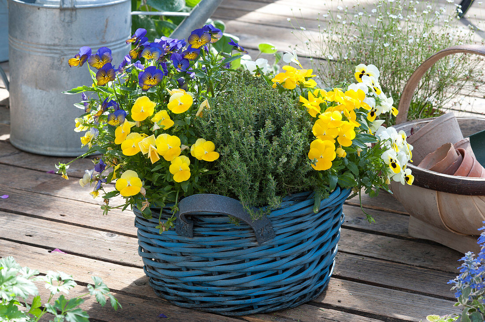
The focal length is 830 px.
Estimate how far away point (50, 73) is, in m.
2.075
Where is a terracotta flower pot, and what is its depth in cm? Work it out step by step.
Location: (435, 136)
Edges: (412, 150), (457, 121)
Span in pixels = sqrt((457 - 412)**2 + (150 - 121)**2) = 54 px
Physical span ~ 11.4 cm
Depth = focal length * physical span / span in pixels = 830 * 11.4 / 54 = 175.2 cm
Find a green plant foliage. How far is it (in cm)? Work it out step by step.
Location: (258, 142)
Edges: (234, 75), (279, 203)
Span in pixels = sqrt((279 - 234)**2 + (203 - 75)**2) = 136 px
Physical span ~ 21.9 cm
Depth = focal length * physical span / span in pixels = 830 * 21.9 / 136 = 133.7 cm
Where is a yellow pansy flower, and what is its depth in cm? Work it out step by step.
Location: (322, 154)
Edges: (321, 140), (322, 170)
Span in pixels = sqrt((322 - 321)**2 + (170 - 140)**2) = 30 px
Physical span ~ 4.7 cm
Depth = focal length * physical span / span in pixels = 830 * 4.7 / 30 = 130.0 cm
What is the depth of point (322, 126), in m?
1.316
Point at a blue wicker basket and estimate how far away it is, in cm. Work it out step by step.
Location: (245, 259)
Edges: (144, 271), (336, 245)
Span in pixels = sqrt((336 - 144)**2 + (271 - 245)**2) = 194 px
Physical span ~ 32.6 cm
Depth = focal length * physical span / span in pixels = 830 * 32.6 / 194 = 139.5 cm
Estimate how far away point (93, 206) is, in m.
1.855
